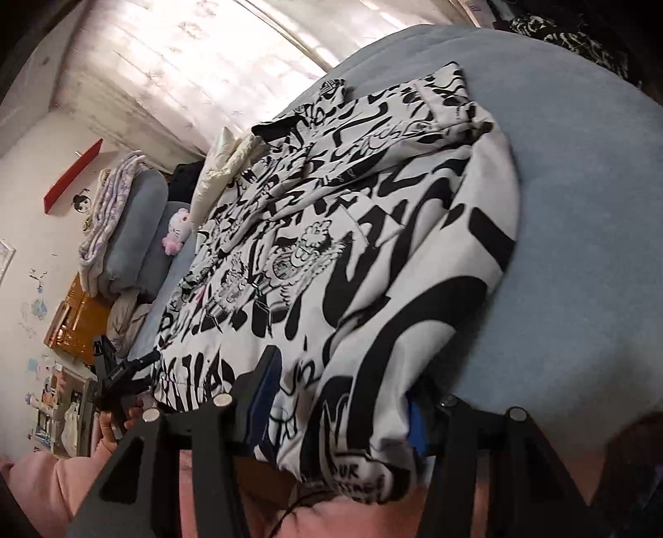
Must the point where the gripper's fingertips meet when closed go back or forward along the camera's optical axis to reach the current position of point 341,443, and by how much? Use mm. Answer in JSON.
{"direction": "back", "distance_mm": 38}

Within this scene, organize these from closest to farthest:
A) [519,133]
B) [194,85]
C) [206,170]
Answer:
[519,133]
[206,170]
[194,85]

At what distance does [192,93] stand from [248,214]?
1.50 meters

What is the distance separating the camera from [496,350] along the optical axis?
103mm

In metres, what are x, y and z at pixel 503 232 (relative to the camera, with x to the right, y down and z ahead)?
(0.090, -0.028, 0.112)

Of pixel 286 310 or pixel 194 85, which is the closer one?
pixel 286 310

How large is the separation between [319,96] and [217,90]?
111.8 cm

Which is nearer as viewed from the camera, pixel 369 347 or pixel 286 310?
pixel 369 347

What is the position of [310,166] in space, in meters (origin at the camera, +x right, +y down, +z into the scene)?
(-0.037, -0.191, 0.381)

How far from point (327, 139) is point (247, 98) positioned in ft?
4.25

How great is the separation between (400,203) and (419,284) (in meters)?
0.08

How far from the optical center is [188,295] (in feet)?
1.71

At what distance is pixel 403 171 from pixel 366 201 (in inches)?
1.76

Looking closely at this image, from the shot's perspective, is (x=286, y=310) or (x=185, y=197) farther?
(x=185, y=197)

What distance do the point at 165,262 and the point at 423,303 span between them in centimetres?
129.4

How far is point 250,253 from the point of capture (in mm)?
304

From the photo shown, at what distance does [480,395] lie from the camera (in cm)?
9.8

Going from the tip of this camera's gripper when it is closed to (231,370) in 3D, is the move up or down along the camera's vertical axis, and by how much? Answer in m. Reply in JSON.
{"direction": "down", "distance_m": 0.029}

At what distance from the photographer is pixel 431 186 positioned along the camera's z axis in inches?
5.90

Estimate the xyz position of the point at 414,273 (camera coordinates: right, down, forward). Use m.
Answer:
(0.037, -0.005, 0.114)

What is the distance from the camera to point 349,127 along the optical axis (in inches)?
14.15

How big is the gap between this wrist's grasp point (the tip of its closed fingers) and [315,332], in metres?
0.02

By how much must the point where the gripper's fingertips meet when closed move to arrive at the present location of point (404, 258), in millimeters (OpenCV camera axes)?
(36, -50, 0)

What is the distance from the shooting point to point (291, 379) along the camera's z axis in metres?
0.13

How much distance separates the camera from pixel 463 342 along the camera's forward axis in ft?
0.38

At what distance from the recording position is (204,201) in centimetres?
62.5

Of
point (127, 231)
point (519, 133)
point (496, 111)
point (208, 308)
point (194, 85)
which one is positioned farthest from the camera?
point (194, 85)
